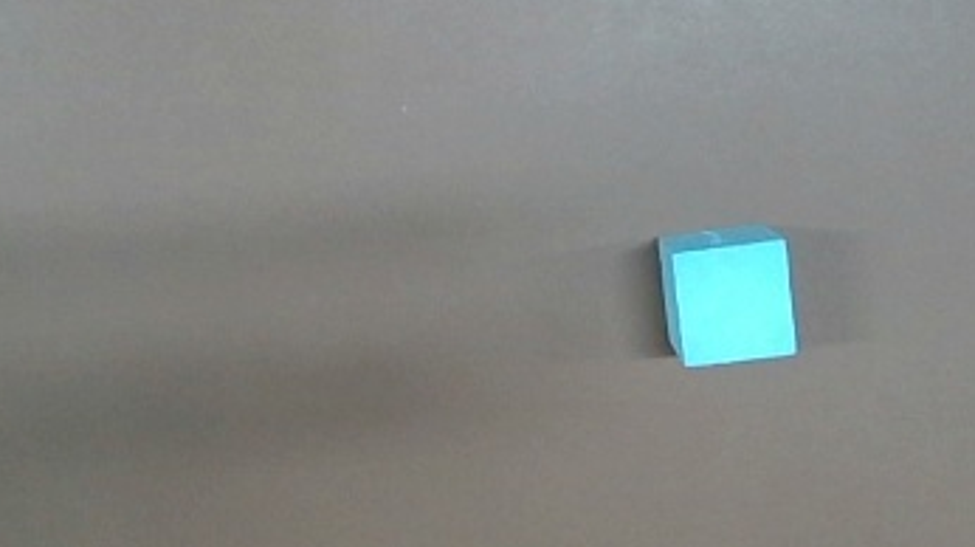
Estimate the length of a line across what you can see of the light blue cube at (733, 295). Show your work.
True span ≈ 6.6 cm
Edge pixels: (665, 303), (793, 288)
Span in pixels = √((793 - 665)² + (303 - 288)²) = 129 px
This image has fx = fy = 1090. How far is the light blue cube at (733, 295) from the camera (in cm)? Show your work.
Depth = focal length · true span / span in pixels = 1090 · 6.6 / 129 = 55.8 cm
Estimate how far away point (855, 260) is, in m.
0.61
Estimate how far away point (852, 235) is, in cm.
61.0
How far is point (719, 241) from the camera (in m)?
0.57
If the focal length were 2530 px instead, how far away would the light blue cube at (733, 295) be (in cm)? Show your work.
Depth = focal length · true span / span in pixels = 2530 · 6.6 / 129 = 129.4 cm
